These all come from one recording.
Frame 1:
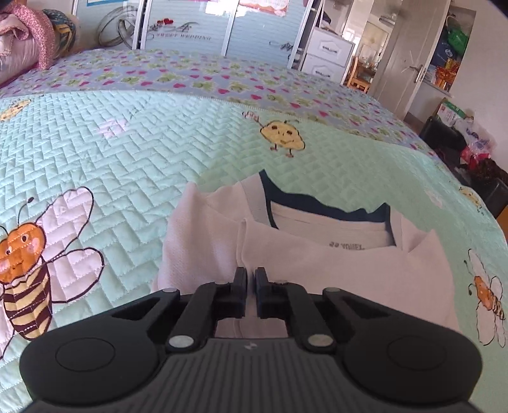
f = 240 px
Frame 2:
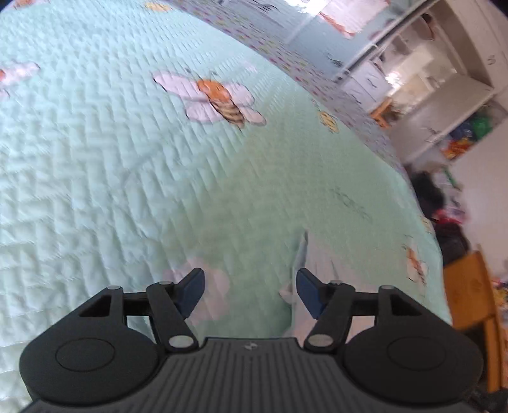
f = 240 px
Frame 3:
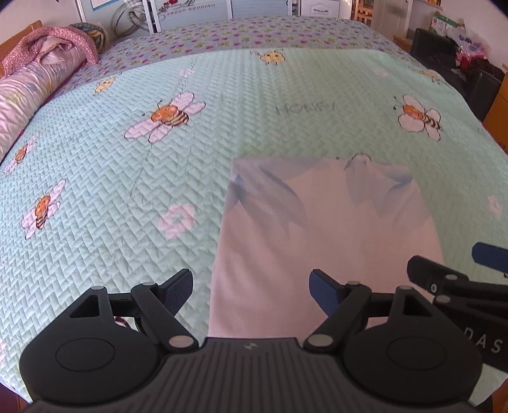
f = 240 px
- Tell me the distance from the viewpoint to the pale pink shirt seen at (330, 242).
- 258 mm
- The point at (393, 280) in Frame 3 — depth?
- 226 mm
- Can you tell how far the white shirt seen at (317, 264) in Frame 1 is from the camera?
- 183 mm
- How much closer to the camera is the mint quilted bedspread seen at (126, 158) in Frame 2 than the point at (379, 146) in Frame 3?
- 174 mm
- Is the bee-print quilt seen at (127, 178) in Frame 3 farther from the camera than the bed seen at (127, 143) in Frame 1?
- yep
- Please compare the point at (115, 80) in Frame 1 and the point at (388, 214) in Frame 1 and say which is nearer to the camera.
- the point at (388, 214) in Frame 1
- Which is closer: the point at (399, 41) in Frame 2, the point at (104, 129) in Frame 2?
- the point at (104, 129) in Frame 2
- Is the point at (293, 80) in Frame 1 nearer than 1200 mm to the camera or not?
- yep
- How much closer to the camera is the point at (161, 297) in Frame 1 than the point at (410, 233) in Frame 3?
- 164 mm
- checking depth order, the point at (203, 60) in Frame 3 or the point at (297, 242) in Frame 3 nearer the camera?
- the point at (297, 242) in Frame 3
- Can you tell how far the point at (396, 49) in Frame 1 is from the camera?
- 1837 mm
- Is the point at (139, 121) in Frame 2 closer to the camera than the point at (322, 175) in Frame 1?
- yep
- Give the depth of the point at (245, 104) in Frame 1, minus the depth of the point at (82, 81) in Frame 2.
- 267 mm
